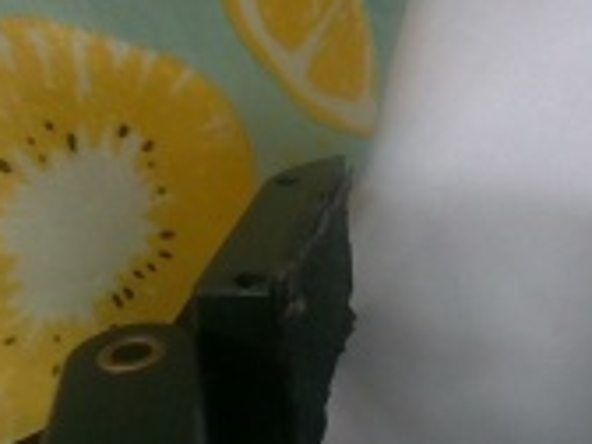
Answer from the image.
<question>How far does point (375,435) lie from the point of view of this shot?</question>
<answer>approximately 10.4 cm</answer>
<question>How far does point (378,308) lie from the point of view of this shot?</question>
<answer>approximately 11.2 cm</answer>
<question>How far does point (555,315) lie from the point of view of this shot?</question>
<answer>approximately 10.8 cm</answer>
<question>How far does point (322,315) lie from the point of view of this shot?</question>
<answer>approximately 8.1 cm</answer>
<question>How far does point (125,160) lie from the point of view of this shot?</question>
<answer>approximately 9.3 cm</answer>
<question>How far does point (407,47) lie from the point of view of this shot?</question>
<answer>approximately 13.5 cm</answer>
